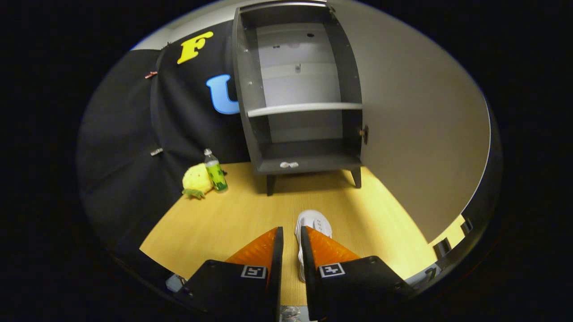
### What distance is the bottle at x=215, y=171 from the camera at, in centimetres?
The distance from the camera to the bottle at x=215, y=171 comes out to 52.2cm.

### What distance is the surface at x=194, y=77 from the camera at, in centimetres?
The distance from the camera to the surface at x=194, y=77 comes out to 54.4cm.

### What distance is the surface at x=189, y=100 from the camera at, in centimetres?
The distance from the camera to the surface at x=189, y=100 comes out to 60.8cm.

